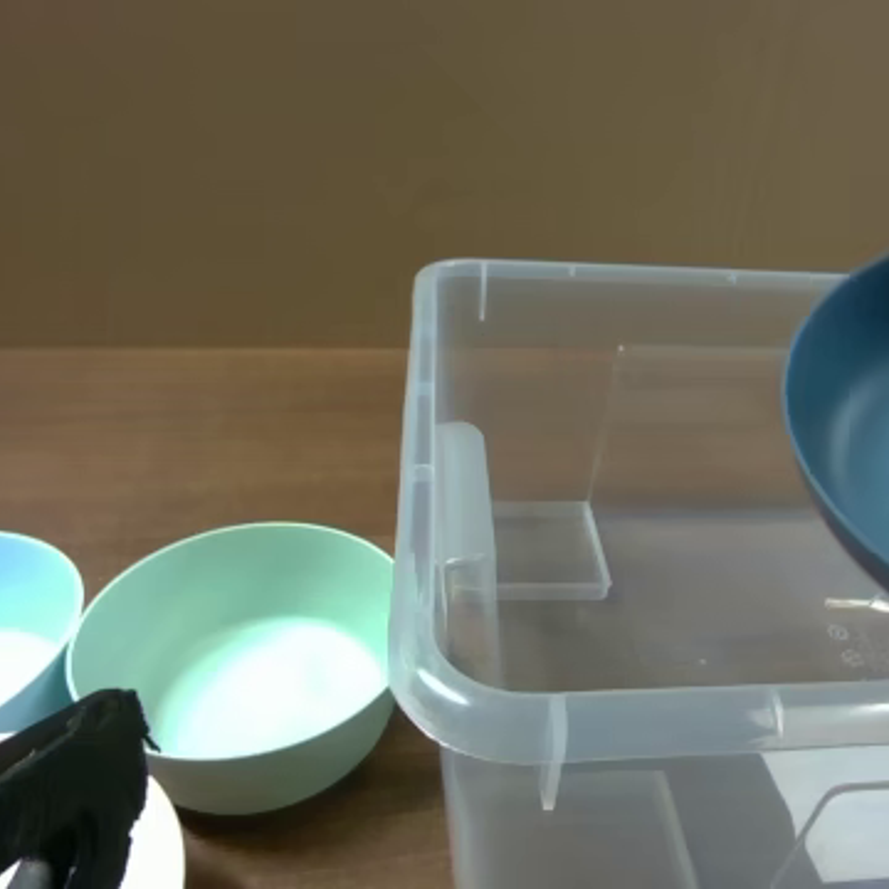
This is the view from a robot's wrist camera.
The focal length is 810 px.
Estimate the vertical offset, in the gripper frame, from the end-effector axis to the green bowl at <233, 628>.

The gripper should go 14 cm down.

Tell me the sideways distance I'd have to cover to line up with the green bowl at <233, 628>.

Should be 13 cm left.

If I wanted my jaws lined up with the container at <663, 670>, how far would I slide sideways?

Estimate: 5 cm right.

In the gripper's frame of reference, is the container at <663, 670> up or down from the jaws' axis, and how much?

The gripper should go 16 cm down.

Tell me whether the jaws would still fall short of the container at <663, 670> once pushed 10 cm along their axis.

Yes.

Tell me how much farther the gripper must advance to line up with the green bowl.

20 cm ahead.

